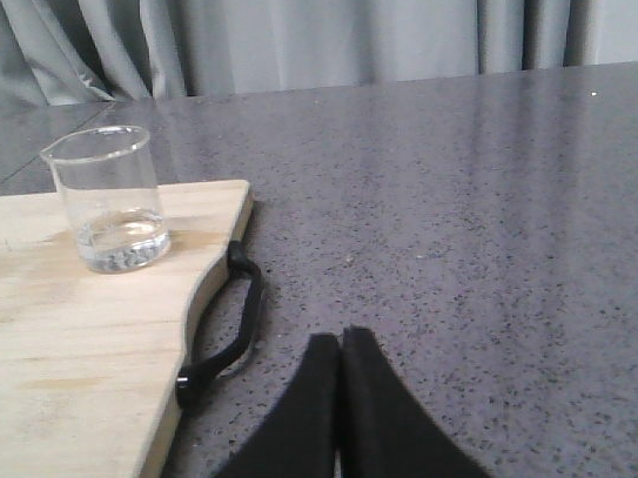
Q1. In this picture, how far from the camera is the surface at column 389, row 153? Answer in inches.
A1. 17.9

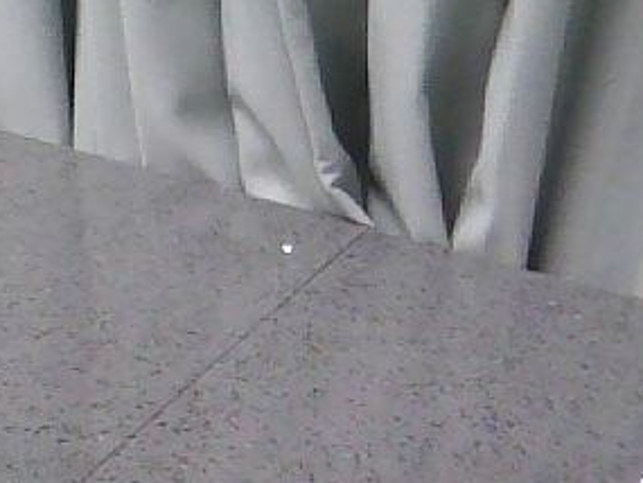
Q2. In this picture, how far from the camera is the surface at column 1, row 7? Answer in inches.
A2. 25.7

